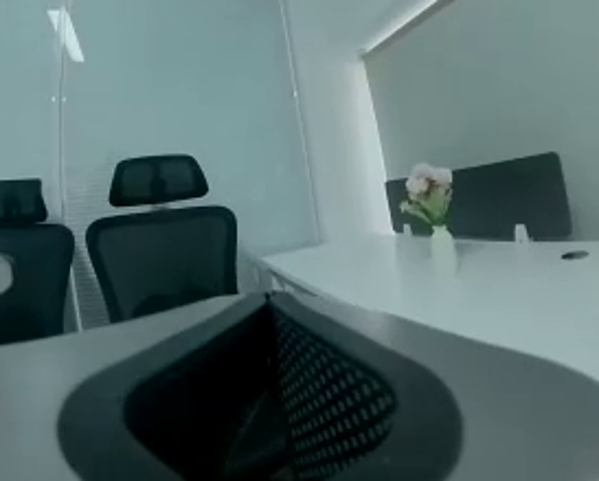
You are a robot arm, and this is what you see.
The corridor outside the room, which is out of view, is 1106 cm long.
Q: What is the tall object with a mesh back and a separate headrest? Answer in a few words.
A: An office chair
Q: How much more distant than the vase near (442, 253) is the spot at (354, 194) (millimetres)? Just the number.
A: 853
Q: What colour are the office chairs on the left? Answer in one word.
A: Black
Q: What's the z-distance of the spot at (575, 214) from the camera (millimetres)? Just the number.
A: 880
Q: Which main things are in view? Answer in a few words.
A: Chairs, desks, flowers, vase, dark panel
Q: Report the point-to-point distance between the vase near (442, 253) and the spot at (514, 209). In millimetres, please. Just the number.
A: 316
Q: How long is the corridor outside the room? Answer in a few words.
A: 1106 cm
